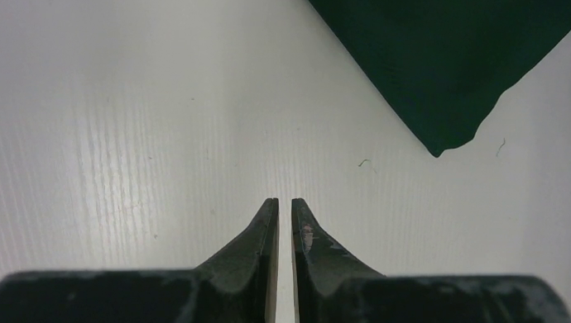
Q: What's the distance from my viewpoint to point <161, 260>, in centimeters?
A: 26.3
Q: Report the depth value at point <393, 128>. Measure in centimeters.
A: 28.7
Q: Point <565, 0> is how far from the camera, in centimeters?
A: 28.2
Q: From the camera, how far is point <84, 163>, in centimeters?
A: 23.8
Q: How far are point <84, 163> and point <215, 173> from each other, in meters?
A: 0.086
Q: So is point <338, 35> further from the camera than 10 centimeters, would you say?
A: yes
